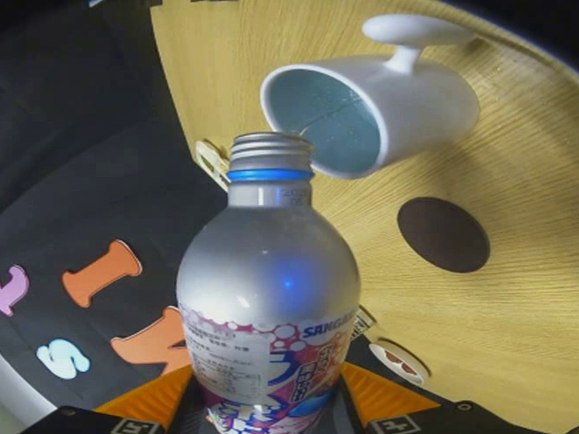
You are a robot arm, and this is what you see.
Looking at this photo, would you say the metal bottle near <267, 289> is nearer to the camera than the spot at pixel <174, 258>? Return a boolean. true
Report the depth value at the white cup near <381, 110>. Give it in cm. ~7.8 centimeters
How far is the spot at pixel <58, 218> from me, looking through this camera? Give it in cm. ~63.3 centimeters
How far into the scene is the dark coaster near <443, 234>, counting from the camera? Give it in cm. ~18.6 centimeters
How much farther into the scene does the spot at pixel <169, 150> lie than the spot at pixel <344, 226>? Give it in cm. ~46.3 centimeters
camera-to-spot at pixel <471, 381> minus camera-to-spot at pixel <406, 109>? Give it in cm. ~17.9 centimeters
Guess how far the spot at pixel <41, 230> is from the lens. Give it in cm. ~61.0 centimeters
Using depth, how far is the dark coaster near <443, 234> from the metal bottle near <267, 289>? Give it in cm. ~16.1 centimeters
